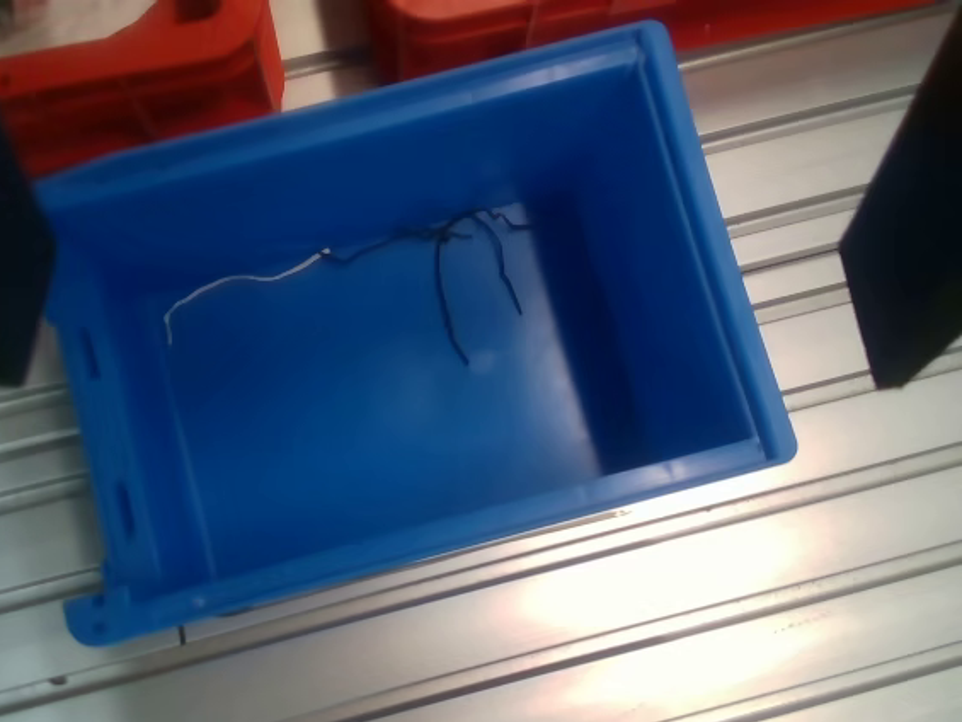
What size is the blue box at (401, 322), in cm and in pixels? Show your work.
True span ~ 23.3 cm
Opposite edges: (77, 409), (725, 237)
Span in the image = sqrt((725 - 77)**2 + (409 - 237)**2) = 670 px
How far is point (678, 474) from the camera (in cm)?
32.3
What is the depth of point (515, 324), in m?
0.449
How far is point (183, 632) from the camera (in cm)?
42.8
